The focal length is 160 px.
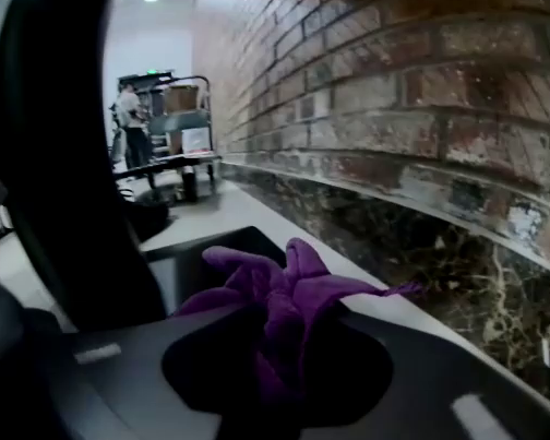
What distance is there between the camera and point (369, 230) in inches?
8.92

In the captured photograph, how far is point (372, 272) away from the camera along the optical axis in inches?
9.03

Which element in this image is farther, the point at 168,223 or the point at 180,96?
the point at 180,96

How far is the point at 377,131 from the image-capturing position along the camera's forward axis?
19.1cm

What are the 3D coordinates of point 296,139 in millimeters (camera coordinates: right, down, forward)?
(49, -191, 362)

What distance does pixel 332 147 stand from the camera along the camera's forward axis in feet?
0.899

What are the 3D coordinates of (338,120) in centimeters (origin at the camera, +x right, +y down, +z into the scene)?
(10.8, -17.0, 24.3)

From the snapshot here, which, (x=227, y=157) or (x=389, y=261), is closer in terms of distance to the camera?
(x=389, y=261)

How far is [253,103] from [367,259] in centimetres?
60.1

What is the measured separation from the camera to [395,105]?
0.155 m

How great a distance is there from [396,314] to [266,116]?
0.564 metres

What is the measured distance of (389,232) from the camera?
0.197 meters

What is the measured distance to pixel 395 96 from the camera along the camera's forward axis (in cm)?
15.0

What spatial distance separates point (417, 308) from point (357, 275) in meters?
0.102

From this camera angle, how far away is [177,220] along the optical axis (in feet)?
1.603

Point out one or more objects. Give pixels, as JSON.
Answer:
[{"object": "dark leg", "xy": [61, 159]}]

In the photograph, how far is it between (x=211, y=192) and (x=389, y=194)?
2.581 ft

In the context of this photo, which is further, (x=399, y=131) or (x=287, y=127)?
(x=287, y=127)
